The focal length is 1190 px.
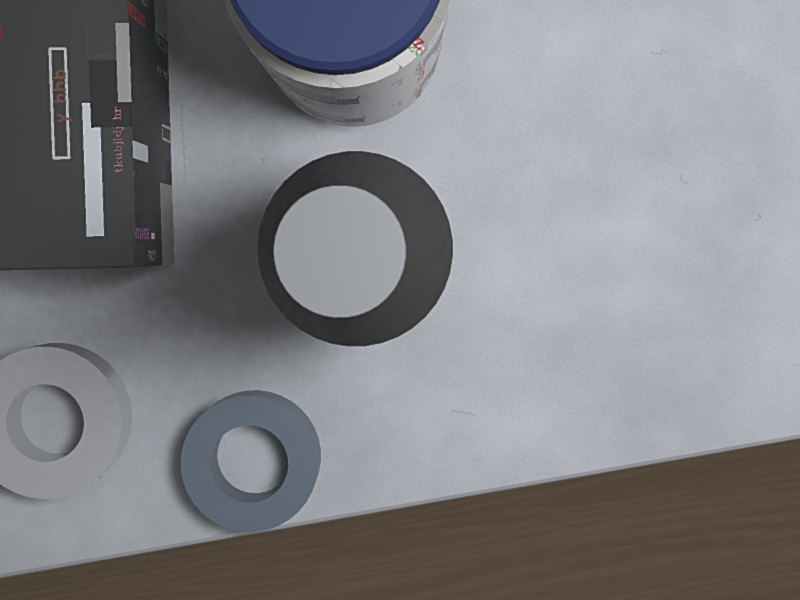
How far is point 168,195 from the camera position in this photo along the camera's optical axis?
0.490 m

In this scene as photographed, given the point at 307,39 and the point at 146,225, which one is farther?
the point at 146,225

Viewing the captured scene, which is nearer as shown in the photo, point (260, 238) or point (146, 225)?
point (260, 238)

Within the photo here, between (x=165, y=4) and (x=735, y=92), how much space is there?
24.1cm

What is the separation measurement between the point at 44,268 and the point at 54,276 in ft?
0.248

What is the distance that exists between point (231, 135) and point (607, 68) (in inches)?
6.31

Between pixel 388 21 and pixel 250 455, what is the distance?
224 mm

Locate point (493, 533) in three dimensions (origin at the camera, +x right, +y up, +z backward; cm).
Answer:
(10.4, -26.0, -131.8)

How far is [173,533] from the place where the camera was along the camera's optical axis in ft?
1.663

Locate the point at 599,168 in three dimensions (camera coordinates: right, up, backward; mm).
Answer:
(84, 55, -499)

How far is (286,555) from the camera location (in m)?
1.319

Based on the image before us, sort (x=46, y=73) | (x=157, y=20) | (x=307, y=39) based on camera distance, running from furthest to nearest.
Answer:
1. (x=157, y=20)
2. (x=46, y=73)
3. (x=307, y=39)

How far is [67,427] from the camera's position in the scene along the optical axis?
1.656 feet

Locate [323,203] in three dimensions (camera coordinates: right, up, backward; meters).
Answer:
(-0.017, 0.022, -0.270)

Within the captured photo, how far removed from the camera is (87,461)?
48.6 centimetres

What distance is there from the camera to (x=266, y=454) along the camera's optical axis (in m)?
0.505

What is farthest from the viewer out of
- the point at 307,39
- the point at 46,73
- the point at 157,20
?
the point at 157,20

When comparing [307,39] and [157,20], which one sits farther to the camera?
[157,20]

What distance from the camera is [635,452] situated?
1.657ft

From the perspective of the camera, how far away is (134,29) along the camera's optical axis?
1.421 feet

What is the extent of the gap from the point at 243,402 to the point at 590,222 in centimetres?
16.3

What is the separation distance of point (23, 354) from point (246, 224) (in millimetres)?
105

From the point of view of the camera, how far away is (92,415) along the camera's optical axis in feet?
1.592
